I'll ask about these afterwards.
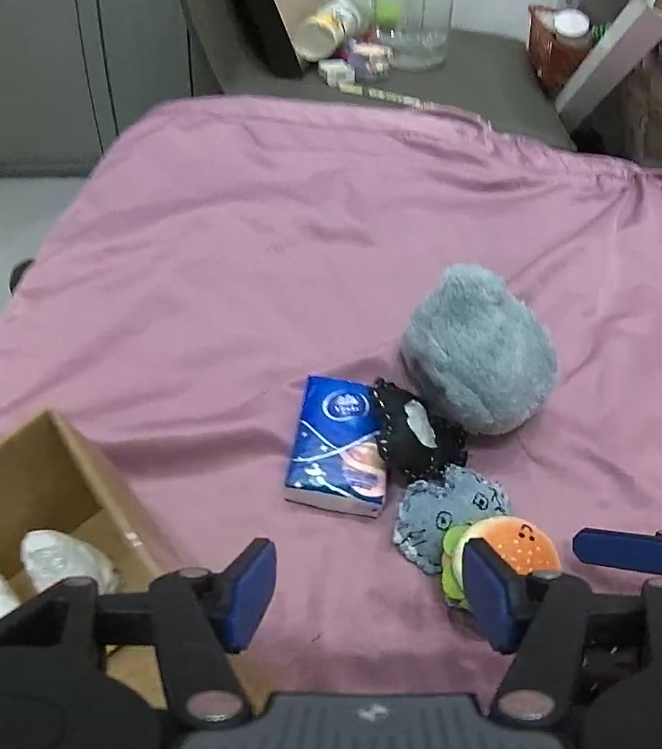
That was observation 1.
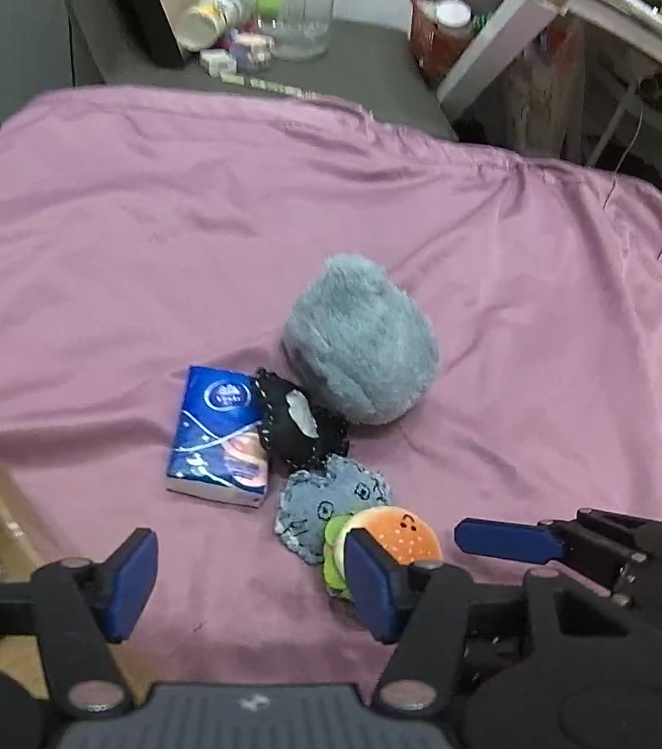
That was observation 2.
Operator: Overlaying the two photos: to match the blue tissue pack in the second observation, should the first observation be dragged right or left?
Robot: Left
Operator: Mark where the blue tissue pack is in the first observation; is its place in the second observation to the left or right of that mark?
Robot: Left
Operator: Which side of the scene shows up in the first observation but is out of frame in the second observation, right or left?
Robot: Left
